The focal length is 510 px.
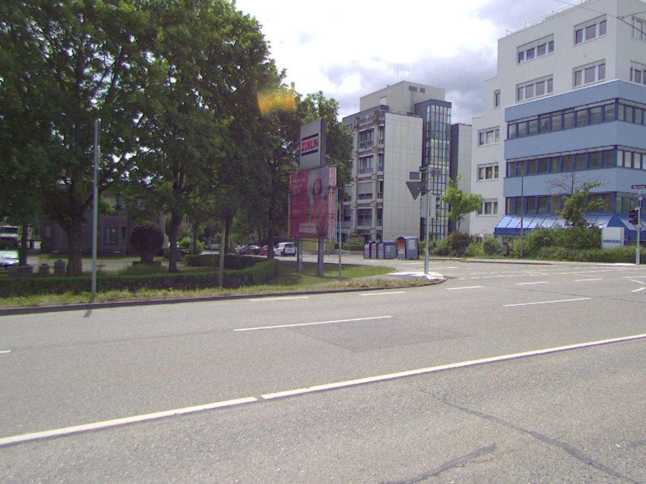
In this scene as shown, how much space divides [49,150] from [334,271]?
38.7 ft

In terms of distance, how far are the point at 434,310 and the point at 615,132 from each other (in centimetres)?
3973

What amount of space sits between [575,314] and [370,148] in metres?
60.3

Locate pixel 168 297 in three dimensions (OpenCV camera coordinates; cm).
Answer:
(-329, 113, 1082)

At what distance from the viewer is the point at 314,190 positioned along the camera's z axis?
73.0 ft

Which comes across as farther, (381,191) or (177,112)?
(381,191)

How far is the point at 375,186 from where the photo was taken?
223ft

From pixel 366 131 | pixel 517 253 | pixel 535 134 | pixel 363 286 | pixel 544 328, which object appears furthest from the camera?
pixel 366 131

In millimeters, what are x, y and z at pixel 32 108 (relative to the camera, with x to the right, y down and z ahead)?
(-9123, -4055, 15751)

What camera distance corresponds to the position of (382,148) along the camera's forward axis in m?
67.4

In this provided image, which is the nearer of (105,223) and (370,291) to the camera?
(370,291)

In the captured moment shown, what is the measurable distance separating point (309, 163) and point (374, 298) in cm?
1266

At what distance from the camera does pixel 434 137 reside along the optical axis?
235 ft

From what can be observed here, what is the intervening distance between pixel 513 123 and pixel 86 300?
4794 cm

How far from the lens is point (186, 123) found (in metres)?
18.1

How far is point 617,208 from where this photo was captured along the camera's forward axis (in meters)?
42.0

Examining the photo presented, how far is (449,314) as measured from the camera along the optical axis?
9168 mm

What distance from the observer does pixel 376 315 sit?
893cm

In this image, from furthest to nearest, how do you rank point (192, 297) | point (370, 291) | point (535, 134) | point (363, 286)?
1. point (535, 134)
2. point (363, 286)
3. point (370, 291)
4. point (192, 297)

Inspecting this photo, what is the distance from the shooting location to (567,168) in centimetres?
4465

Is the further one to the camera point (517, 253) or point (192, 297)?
point (517, 253)

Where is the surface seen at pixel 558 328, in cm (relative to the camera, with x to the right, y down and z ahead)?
(363, 128, 786)

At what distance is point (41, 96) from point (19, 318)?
10.0 m
